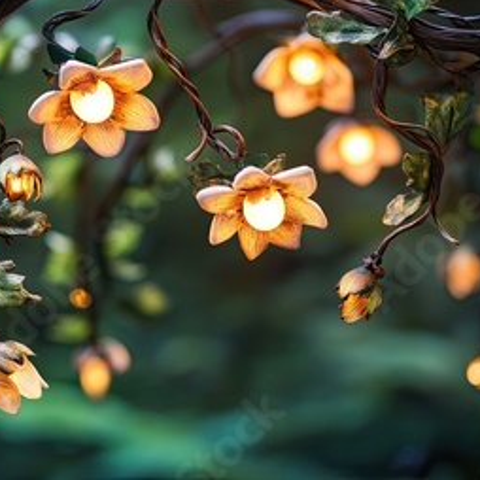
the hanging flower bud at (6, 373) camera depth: 94.5 centimetres.
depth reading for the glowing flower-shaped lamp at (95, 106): 95.8 centimetres.
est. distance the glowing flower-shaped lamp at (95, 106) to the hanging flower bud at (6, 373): 15.9 centimetres.
